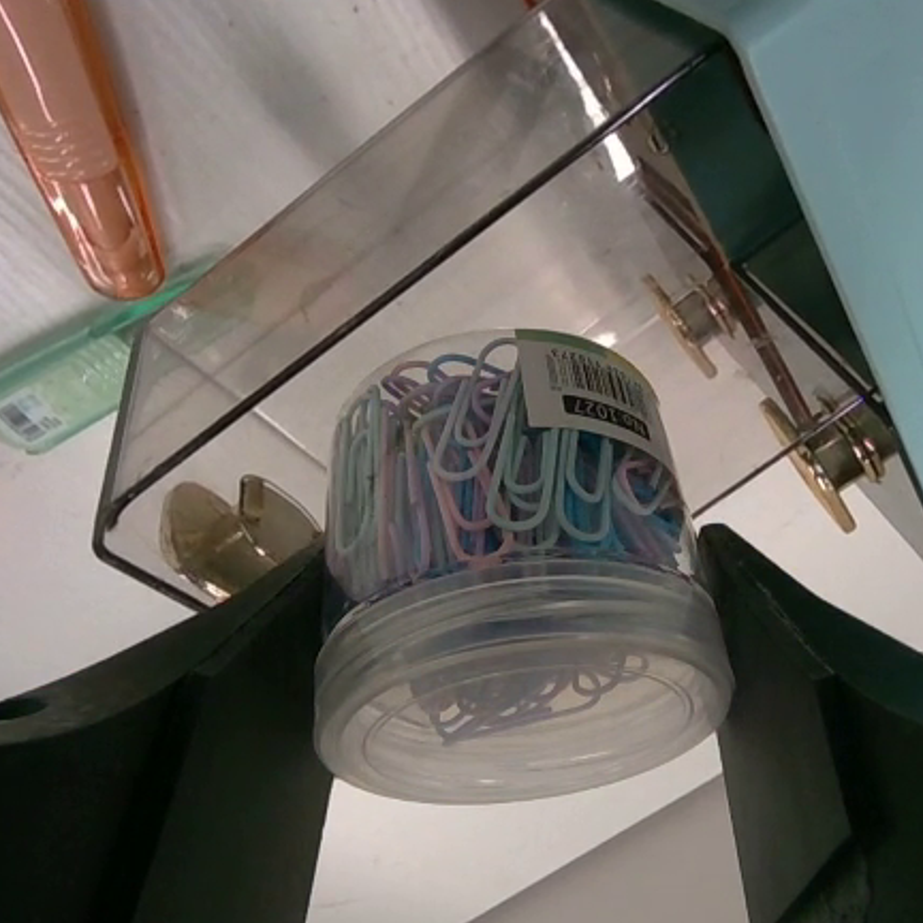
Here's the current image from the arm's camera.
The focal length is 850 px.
- the orange pen @ (18, 7) side-to-side offset from the jaws: 11.5 cm left
- TCP approach offset of the orange pen @ (18, 7): 11.1 cm
